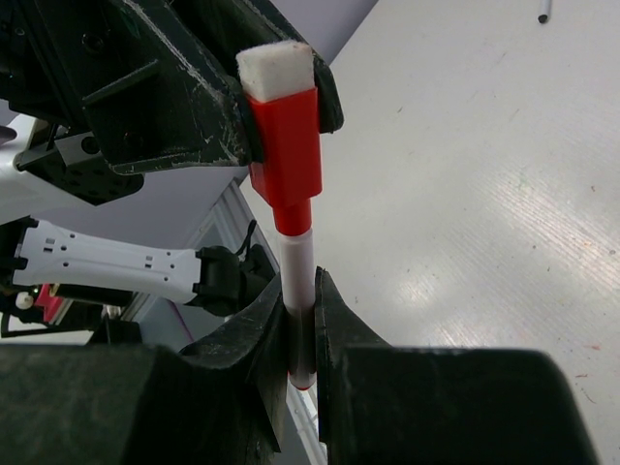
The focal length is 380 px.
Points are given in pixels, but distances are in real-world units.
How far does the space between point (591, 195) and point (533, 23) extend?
0.235 m

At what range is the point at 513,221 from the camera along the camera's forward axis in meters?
0.406

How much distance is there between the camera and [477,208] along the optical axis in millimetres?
437

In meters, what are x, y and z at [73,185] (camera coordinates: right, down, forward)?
(-0.162, -0.030, 0.250)

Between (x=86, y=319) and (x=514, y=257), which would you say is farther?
(x=86, y=319)

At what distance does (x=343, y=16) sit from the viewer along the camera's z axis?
2.263ft

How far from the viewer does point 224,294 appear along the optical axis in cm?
51.5

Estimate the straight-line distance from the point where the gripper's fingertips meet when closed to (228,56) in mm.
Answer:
84

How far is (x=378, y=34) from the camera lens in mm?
640

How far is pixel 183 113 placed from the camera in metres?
0.089

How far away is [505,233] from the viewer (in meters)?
0.407

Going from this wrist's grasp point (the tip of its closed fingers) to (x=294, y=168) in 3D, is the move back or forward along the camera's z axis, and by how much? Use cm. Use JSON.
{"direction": "back", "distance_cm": 7.1}

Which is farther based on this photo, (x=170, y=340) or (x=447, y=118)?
(x=170, y=340)

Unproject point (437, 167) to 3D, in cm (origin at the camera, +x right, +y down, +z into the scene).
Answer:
(15.4, -8.1, 48.9)

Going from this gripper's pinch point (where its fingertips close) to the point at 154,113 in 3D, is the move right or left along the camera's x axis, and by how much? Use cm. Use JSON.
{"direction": "left", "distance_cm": 4.3}

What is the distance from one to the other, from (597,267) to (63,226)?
2.710ft

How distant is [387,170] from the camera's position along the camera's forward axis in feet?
1.781

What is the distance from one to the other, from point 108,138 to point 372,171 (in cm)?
46.6

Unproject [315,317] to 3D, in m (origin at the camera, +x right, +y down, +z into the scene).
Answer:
(-0.001, 0.021, 0.094)

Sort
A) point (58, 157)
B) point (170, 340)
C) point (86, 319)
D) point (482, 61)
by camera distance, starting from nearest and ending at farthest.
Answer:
point (58, 157) → point (482, 61) → point (170, 340) → point (86, 319)

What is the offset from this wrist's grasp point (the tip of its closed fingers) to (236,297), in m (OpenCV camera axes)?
(-0.107, 0.075, 0.383)

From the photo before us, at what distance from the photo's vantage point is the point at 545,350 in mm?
352

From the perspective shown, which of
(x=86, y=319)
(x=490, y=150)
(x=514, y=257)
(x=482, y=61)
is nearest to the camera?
(x=514, y=257)

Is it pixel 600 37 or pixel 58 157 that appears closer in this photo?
pixel 58 157

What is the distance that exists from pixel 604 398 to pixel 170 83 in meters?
0.395

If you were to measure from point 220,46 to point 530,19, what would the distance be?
1.664 ft

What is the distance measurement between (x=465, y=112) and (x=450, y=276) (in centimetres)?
21.2
